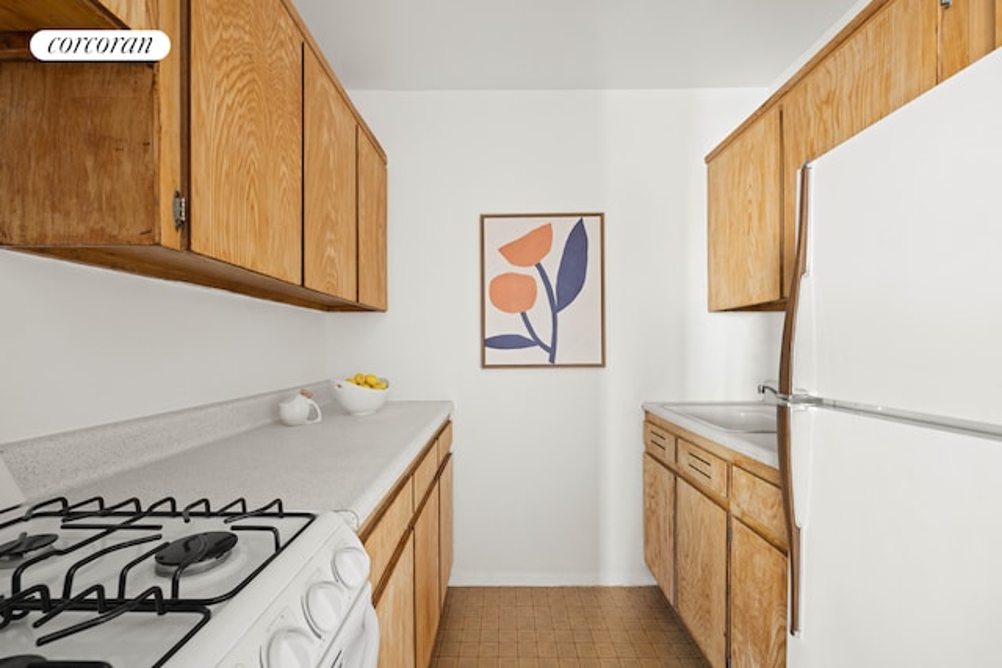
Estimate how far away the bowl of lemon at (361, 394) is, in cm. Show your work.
Endpoints: (333, 388), (389, 388)
Physical span ≈ 23.7 cm
Span in the image = 389 − 333 = 56 px
Focal length ≈ 520 px
Distance from the camera = focal length × physical span / span in the image = 520 × 23.7 / 56 = 220.1 cm
